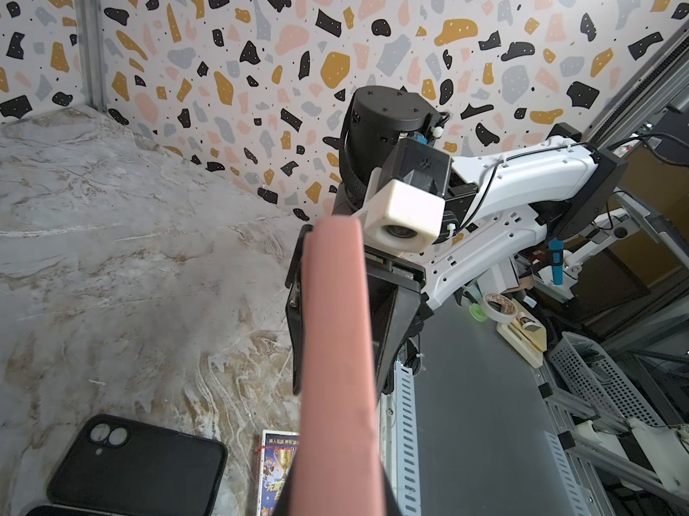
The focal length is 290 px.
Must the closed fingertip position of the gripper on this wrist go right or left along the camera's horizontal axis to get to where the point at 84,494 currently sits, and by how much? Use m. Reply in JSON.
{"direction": "left", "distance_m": 0.242}

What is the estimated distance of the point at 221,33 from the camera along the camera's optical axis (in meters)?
0.61

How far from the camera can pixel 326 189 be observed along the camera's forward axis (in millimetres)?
761

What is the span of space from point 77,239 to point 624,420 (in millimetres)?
1227

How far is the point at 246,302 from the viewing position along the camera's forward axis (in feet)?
1.60

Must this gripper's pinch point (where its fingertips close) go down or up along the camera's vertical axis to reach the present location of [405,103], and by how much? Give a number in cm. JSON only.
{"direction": "up", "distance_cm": 16.8}

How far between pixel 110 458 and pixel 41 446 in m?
0.06

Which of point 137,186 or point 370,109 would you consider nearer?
point 370,109

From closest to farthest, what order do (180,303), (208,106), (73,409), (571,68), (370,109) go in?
(370,109) → (73,409) → (180,303) → (571,68) → (208,106)

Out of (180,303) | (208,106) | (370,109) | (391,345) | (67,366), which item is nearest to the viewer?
(391,345)

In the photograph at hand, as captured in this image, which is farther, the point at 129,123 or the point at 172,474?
the point at 129,123

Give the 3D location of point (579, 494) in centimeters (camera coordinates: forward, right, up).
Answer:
(55.4, 45.1, -42.4)

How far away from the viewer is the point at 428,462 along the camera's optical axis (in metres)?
0.08

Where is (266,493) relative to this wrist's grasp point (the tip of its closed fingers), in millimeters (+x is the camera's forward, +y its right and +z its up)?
(223, -84, -195)

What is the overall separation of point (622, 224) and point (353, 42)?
71.7cm

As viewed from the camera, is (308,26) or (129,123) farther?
(129,123)

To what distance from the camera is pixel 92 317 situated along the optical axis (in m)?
0.36

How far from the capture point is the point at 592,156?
0.36 metres

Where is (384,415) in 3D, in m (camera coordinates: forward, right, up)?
(0.464, 0.065, -0.240)

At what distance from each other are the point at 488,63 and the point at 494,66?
0.041 feet

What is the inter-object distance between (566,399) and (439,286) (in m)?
0.54

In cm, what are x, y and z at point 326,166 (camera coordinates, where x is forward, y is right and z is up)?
(73.0, -4.6, 21.1)

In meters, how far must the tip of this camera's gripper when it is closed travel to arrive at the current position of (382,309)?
0.13

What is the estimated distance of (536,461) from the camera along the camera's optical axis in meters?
0.56

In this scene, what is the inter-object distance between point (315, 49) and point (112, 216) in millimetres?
489

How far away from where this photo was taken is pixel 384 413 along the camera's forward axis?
468 millimetres

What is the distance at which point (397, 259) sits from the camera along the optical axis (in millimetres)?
220
